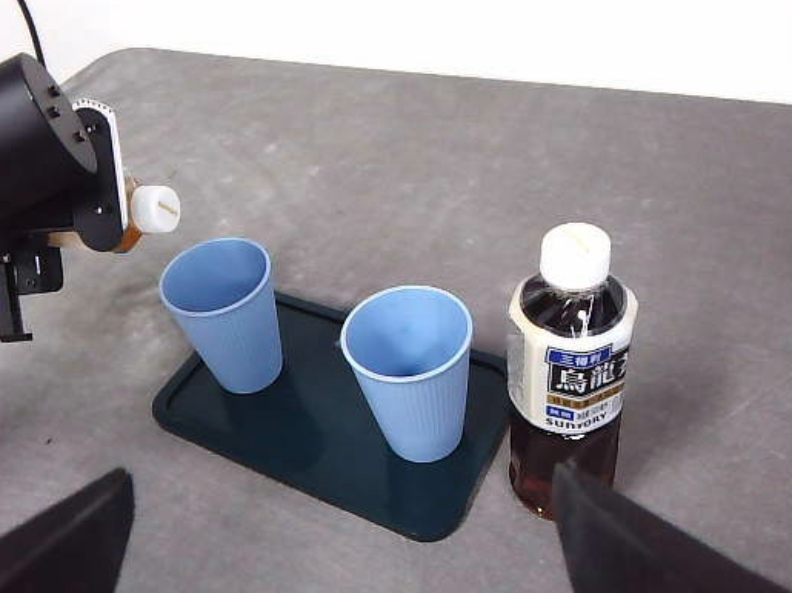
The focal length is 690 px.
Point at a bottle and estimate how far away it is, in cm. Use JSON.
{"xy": [571, 315], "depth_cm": 33.4}
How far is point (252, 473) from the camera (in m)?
0.508
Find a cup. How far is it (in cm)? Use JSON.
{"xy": [408, 335], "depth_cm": 48.3}
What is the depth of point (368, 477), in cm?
48.6
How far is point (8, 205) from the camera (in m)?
0.335
